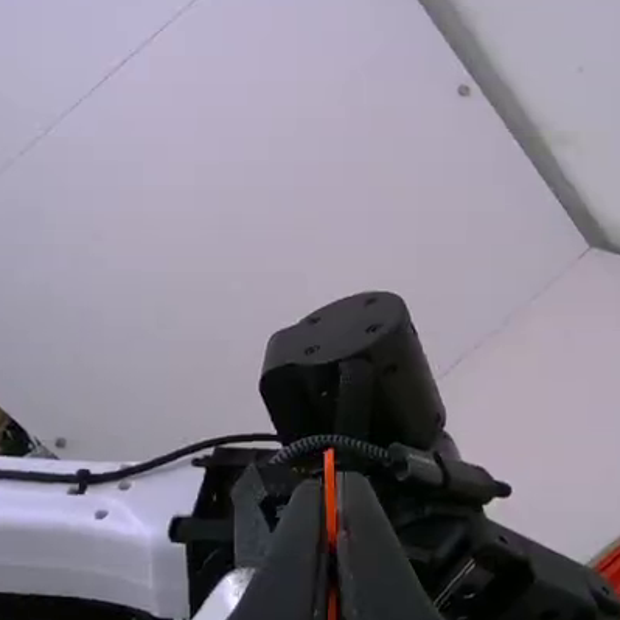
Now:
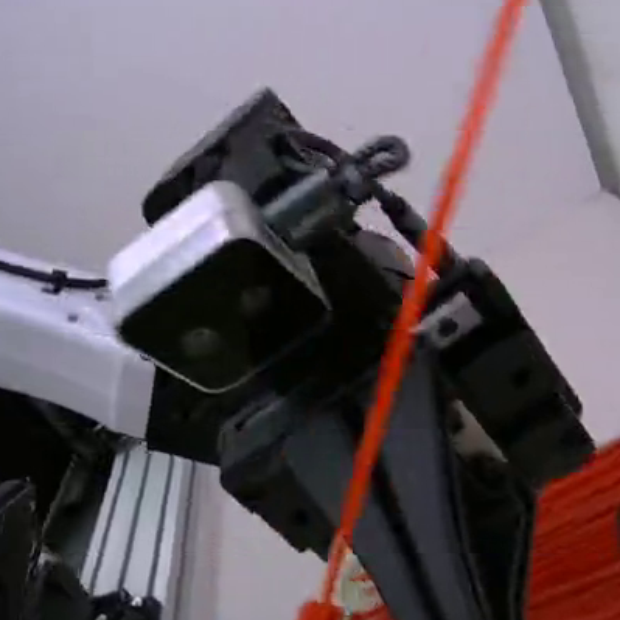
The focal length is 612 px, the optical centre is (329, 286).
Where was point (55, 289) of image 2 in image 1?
[80, 489]
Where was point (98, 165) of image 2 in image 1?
[108, 331]
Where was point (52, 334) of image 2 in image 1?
[83, 535]
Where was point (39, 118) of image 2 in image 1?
[47, 300]
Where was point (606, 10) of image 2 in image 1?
[544, 90]
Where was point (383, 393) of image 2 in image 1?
hidden
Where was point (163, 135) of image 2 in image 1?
[164, 290]
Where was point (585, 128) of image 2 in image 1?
[556, 194]
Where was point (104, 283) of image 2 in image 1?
[127, 473]
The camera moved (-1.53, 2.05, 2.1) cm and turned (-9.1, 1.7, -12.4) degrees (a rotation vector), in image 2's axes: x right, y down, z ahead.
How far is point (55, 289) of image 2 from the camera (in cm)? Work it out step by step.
Match in image 1: (80, 489)
Lens distortion: small
Corrected for the turn = (80, 489) rotated by (9.1, -1.7, 12.4) degrees = (40, 330)
Disparity in y = 330 - 289 = 41 px
Pixels from centre = 330 - 286 = 44 px
Depth = (focal length * move down - pixels from centre * move ahead) / disparity = (612 * 2.05 - 44 * 2.1) / 41 = (1254.6 - 92.4) / 41 = 1162.2 / 41 = 28.3 cm
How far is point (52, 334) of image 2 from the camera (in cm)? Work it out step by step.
Match in image 1: (83, 535)
Lens distortion: small
Corrected for the turn = (83, 535) rotated by (9.1, -1.7, 12.4) degrees = (37, 373)
Disparity in y = 373 - 334 = 39 px
Pixels from centre = 373 - 286 = 87 px
Depth = (focal length * move down - pixels from centre * move ahead) / disparity = (612 * 2.05 - 87 * 2.1) / 39 = (1254.6 - 182.7) / 39 = 1071.9 / 39 = 27.5 cm
